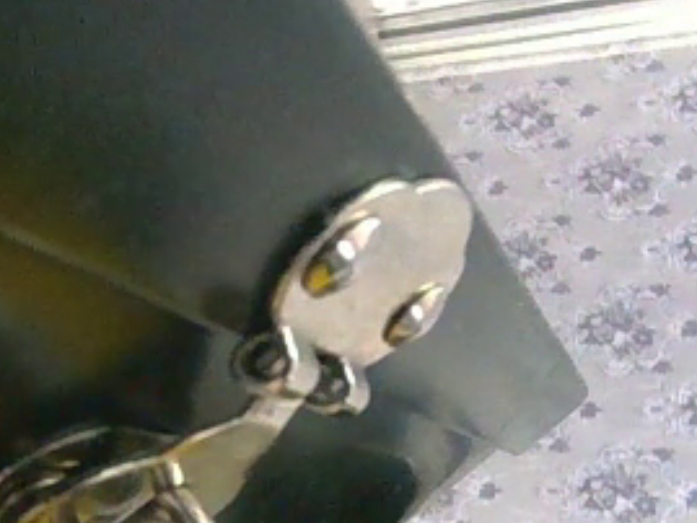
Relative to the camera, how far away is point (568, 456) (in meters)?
0.673

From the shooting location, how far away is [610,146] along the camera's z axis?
765 millimetres

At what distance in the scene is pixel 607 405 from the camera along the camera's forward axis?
26.87 inches

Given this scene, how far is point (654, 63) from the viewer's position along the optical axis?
788mm

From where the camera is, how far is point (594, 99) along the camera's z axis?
0.784 m

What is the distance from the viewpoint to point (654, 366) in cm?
68.8

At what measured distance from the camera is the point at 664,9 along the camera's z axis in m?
0.786

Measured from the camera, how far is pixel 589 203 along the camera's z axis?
749 mm
